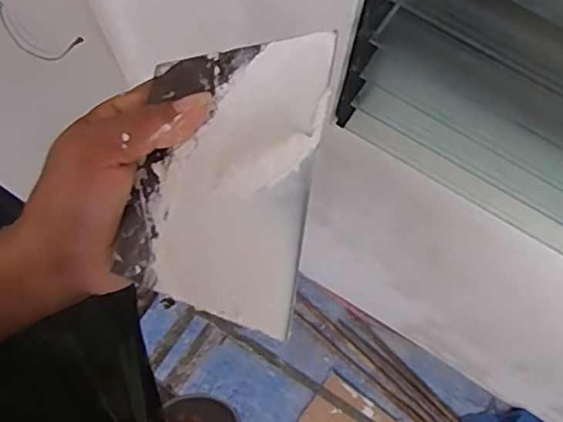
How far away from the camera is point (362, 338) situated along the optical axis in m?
2.757

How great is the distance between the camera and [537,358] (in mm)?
2023

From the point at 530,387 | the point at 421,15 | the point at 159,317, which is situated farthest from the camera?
the point at 530,387

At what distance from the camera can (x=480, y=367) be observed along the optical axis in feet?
7.845

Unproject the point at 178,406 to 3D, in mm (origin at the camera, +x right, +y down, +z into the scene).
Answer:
(-126, 240, 726)

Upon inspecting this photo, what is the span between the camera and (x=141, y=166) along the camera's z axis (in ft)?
0.997

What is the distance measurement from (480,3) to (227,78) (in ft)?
1.892

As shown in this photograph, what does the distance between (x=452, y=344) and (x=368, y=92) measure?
166.9 cm

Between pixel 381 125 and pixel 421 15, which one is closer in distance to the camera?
pixel 421 15

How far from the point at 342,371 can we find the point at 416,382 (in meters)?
0.358

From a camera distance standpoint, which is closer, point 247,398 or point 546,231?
point 546,231

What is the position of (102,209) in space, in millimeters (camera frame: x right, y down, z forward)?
(-84, -1, 279)

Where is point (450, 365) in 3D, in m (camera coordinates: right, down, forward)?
(0.752, 0.687, 2.636)

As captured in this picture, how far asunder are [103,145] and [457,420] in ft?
9.056

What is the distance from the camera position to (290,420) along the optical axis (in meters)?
2.627

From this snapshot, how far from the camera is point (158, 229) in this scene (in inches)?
11.48

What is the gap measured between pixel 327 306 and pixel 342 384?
35.4 centimetres

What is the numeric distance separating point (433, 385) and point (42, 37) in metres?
2.294

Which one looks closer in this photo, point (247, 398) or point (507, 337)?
point (507, 337)

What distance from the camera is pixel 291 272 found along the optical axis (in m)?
0.265

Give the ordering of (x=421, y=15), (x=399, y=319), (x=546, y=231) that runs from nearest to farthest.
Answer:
(x=421, y=15), (x=546, y=231), (x=399, y=319)

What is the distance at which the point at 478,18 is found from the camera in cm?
77.7

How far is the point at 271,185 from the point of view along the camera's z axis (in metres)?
0.275
